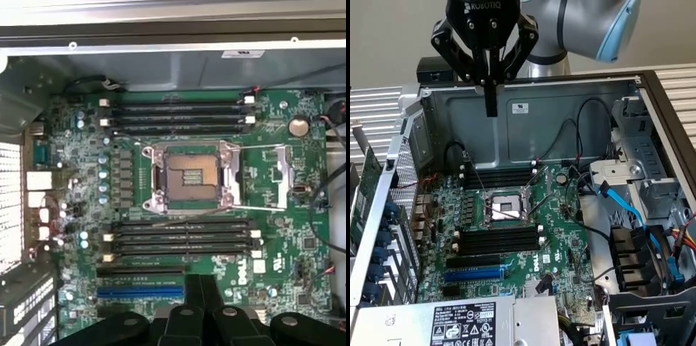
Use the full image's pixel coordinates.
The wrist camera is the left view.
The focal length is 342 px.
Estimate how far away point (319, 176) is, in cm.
35.8
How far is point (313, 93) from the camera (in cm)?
35.6
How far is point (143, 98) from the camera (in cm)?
36.1
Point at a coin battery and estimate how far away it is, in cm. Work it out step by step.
Position in the image: (298, 127)
Endpoints: (287, 126), (310, 126)
Span in pixels = 310 - 287 = 23 px
Real span ≈ 2.4 cm
Distance from the camera = focal length · real span / span in pixels = 342 · 2.4 / 23 = 35.7 cm
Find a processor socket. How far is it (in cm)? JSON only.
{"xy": [192, 175], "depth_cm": 35.7}
